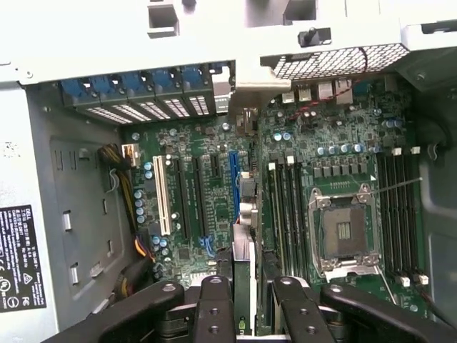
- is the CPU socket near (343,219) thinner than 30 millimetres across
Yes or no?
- no
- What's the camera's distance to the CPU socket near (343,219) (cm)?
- Around 31.5 centimetres.
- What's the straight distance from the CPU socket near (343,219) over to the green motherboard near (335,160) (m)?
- About 0.067 metres apart.
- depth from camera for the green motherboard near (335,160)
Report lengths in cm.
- Depth: 31.4 centimetres.
